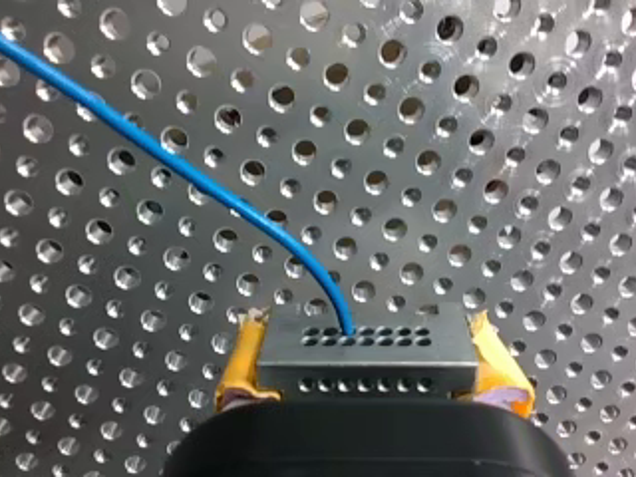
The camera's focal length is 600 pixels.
I need to know which of the grey connector at (368, 348) and point (565, 320) is farther from the camera. Answer in a sentence. Point (565, 320) is more distant.
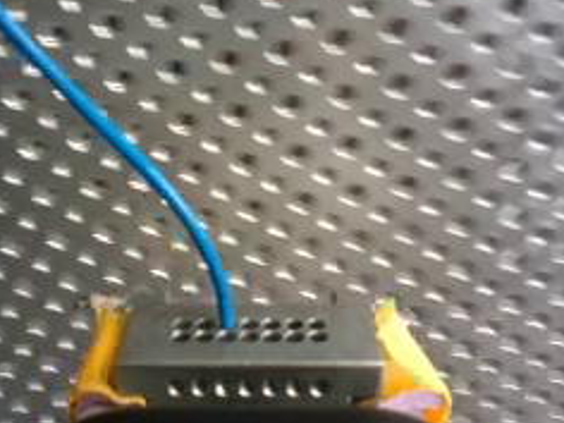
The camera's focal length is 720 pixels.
I need to know which of the grey connector at (244, 350) and point (27, 350) is farther from the camera. Answer in a sentence. Point (27, 350) is more distant.
